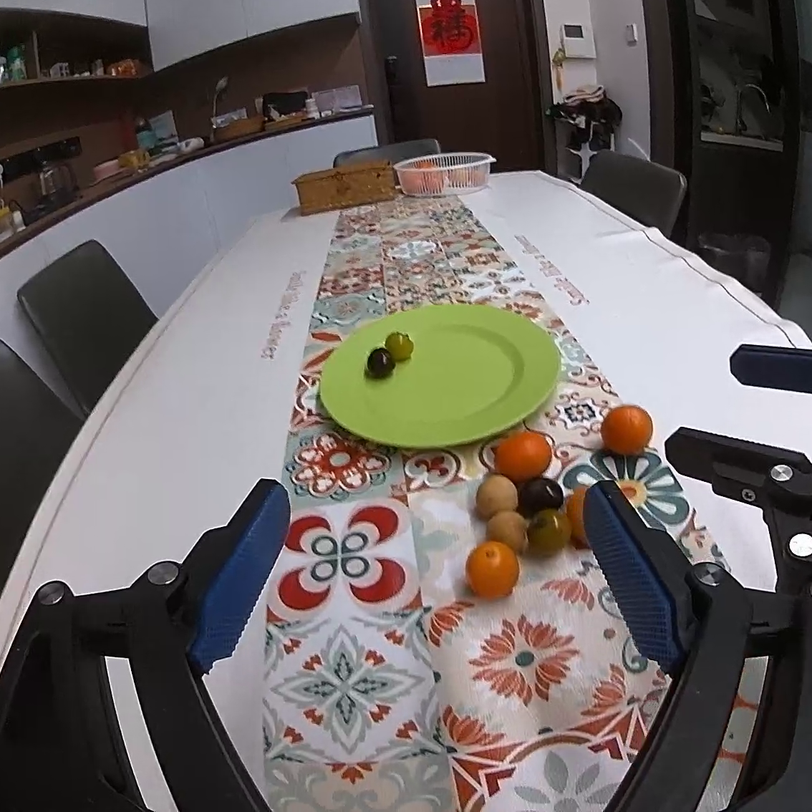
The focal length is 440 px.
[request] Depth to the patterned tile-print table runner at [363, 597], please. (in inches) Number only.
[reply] 9.5
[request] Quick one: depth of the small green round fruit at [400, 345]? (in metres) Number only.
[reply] 0.431
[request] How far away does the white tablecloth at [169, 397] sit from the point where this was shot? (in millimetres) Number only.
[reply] 450
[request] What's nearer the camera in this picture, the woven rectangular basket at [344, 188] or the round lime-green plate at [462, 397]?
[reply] round lime-green plate
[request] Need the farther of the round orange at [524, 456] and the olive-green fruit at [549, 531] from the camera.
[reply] round orange
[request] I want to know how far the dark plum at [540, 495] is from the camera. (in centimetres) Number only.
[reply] 26.6
